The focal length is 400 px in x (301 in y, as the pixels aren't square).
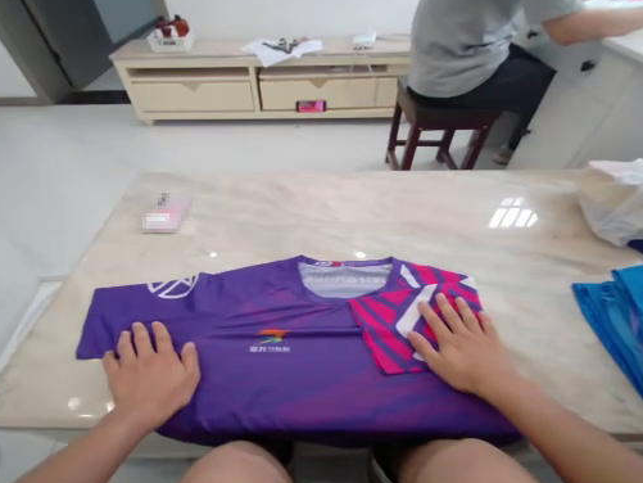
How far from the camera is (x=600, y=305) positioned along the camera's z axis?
0.614 metres

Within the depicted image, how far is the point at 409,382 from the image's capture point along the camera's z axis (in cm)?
52.4

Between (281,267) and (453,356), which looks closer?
(453,356)

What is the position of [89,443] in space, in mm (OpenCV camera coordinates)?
(-197, 226, 330)

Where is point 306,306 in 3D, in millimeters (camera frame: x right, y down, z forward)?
(-25, 133, 621)

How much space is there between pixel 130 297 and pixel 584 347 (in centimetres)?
68.6

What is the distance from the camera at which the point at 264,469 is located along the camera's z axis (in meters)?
0.309

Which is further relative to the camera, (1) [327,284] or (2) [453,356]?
(1) [327,284]

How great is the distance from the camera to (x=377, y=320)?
23.38 inches

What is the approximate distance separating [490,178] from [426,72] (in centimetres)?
53.7

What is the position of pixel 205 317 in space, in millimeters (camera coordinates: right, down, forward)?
(-178, 154, 604)

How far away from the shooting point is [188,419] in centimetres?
48.5

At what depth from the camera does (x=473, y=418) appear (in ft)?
1.625

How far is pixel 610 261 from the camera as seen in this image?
28.19 inches

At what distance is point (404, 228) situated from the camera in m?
0.785

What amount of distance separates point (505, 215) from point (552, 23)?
621 mm

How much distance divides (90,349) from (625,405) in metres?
0.709

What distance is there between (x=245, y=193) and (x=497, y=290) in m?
0.559

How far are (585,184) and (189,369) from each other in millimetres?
770

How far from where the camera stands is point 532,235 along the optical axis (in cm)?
77.7
